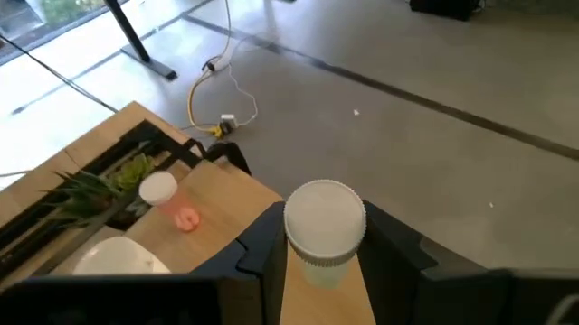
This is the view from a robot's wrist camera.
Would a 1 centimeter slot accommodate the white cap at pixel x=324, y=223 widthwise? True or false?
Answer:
False
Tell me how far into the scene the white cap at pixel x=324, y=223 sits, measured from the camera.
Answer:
0.089 meters
